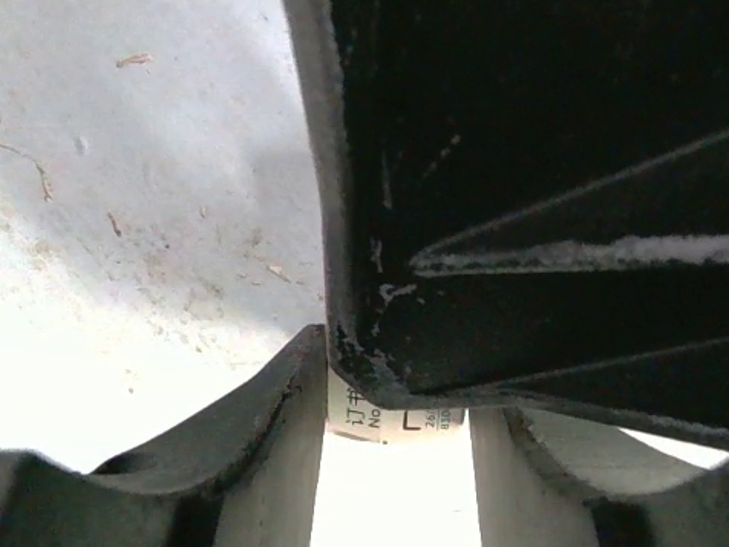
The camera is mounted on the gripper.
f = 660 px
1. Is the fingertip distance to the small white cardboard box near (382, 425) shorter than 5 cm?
Yep
